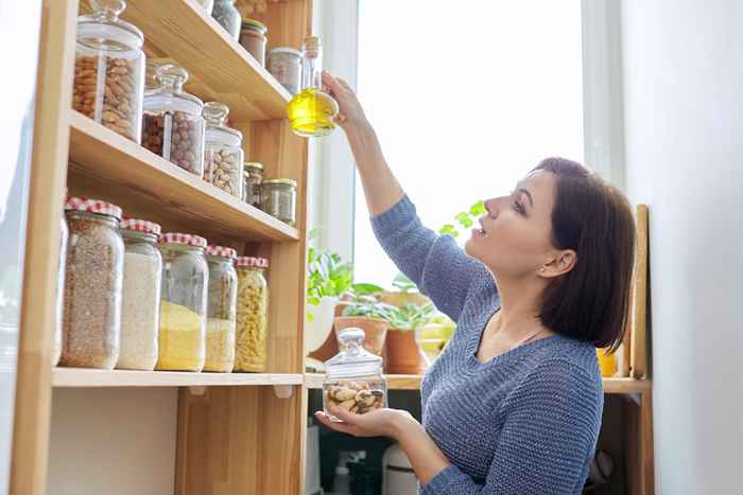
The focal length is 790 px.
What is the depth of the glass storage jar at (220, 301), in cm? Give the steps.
Edge pixels: (222, 246), (219, 372)
Actual size ≈ 20.0 cm
Size in pixels = √((222 − 219)² + (372 − 246)²) = 126 px
Distance from the camera = focal length × actual size ÷ size in pixels = 790 × 20.0 ÷ 126 = 125.4 cm
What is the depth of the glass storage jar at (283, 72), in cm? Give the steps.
Edge pixels: (291, 47), (291, 95)
Actual size ≈ 9.1 cm
Size in pixels = 95 − 47 = 48 px
Distance from the camera = focal length × actual size ÷ size in pixels = 790 × 9.1 ÷ 48 = 149.8 cm
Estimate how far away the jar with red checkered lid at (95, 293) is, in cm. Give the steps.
Edge pixels: (95, 199), (87, 368)
Actual size ≈ 19.6 cm
Size in pixels = √((95 − 87)² + (368 − 199)²) = 169 px
Distance from the camera = focal length × actual size ÷ size in pixels = 790 × 19.6 ÷ 169 = 91.6 cm
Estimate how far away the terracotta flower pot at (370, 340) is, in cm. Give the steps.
Edge pixels: (334, 329), (387, 329)
Actual size ≈ 13.2 cm
Size in pixels = 387 − 334 = 53 px
Distance from the camera = focal length × actual size ÷ size in pixels = 790 × 13.2 ÷ 53 = 196.8 cm
